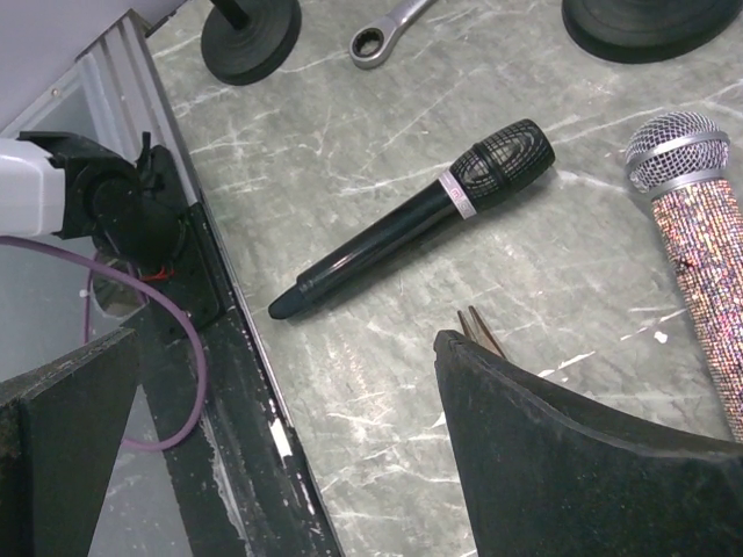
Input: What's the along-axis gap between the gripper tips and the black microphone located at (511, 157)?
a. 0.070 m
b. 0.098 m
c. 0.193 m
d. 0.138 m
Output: c
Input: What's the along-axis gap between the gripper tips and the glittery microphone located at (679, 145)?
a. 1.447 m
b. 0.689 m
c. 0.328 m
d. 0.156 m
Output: d
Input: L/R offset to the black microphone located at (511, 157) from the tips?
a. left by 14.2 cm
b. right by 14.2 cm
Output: b
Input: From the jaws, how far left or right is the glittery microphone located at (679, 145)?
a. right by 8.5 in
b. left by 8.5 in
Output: a
